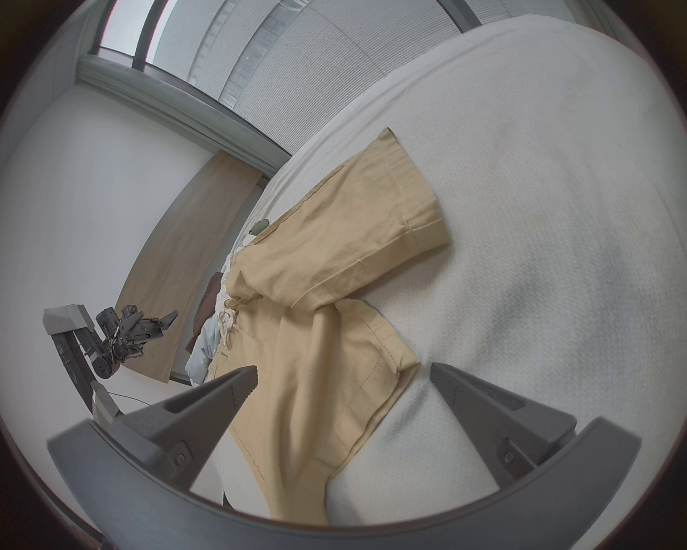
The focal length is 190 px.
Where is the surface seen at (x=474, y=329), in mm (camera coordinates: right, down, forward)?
(64, 26, 77)

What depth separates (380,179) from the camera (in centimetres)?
19.0

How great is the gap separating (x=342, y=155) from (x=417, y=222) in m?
0.314

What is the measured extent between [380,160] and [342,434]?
0.906 ft

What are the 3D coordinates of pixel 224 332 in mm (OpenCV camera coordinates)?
(-262, 126, 358)

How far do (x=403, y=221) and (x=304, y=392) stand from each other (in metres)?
0.131

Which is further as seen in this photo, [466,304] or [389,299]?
[389,299]

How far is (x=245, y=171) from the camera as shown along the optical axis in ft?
3.864

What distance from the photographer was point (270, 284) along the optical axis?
0.193m

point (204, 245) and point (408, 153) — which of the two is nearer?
point (408, 153)

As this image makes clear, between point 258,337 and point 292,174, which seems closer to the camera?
point 258,337

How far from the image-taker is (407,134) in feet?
0.646

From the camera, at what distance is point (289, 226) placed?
0.330 m

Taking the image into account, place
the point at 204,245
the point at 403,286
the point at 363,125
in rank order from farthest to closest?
the point at 204,245
the point at 363,125
the point at 403,286

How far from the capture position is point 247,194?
1.162 meters

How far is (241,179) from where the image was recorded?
3.755 ft

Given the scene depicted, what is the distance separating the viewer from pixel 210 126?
84.8 centimetres

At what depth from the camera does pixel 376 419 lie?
9.0 cm

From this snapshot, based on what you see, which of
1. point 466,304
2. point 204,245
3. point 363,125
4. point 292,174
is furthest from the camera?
point 204,245

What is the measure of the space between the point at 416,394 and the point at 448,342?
3.2 cm

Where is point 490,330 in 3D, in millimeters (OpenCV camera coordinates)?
(69, 26, 71)

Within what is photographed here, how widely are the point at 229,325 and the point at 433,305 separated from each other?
388 millimetres

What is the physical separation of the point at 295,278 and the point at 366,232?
0.075 metres
